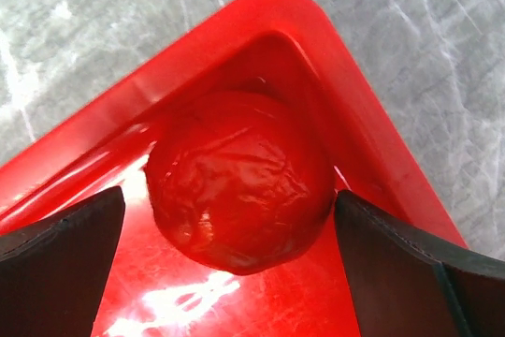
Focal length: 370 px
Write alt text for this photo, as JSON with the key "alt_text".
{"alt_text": "A shiny red tomato-like object in the corner of a red container, between two dark gripper fingers"}
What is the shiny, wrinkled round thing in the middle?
It looks like a red tomato.
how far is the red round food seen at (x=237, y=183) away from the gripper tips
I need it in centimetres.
3.1 centimetres, roughly.
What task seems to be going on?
A gripper seems to be picking up or placing a tomato-like object in a red container.
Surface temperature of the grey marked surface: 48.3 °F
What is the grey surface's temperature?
48.3 °F
